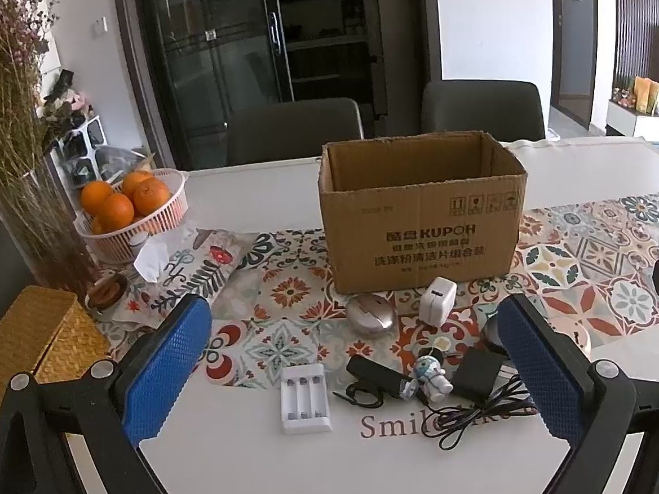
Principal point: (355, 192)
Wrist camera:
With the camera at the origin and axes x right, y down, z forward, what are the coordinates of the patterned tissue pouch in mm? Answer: (-202, 83, 439)
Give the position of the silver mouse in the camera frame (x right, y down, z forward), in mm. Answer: (20, 129, 369)
